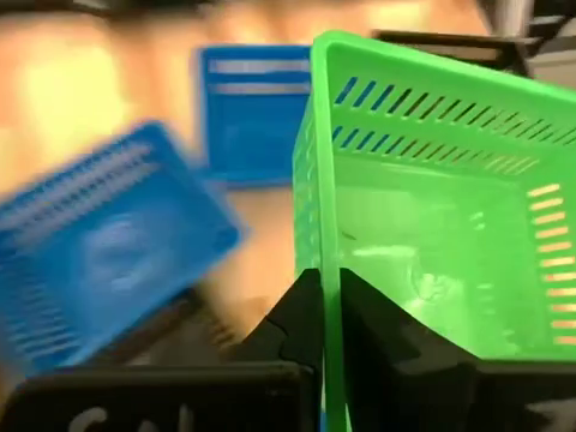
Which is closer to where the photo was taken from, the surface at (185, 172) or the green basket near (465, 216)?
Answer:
The green basket near (465, 216).
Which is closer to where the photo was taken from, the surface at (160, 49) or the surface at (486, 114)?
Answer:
The surface at (486, 114).
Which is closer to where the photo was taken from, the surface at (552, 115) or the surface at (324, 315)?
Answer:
The surface at (324, 315).
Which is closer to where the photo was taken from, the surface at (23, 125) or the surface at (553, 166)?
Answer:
The surface at (553, 166).
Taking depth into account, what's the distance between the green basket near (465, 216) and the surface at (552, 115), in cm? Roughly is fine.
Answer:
About 6 cm.
